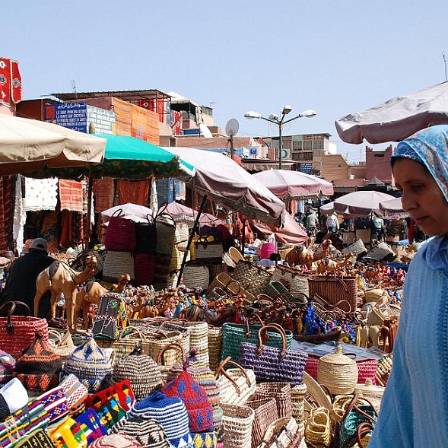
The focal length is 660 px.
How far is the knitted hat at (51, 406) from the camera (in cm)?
349.6
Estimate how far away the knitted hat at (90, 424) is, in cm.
333.4
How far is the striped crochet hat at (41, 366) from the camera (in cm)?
393.4
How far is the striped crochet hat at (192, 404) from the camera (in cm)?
367.0
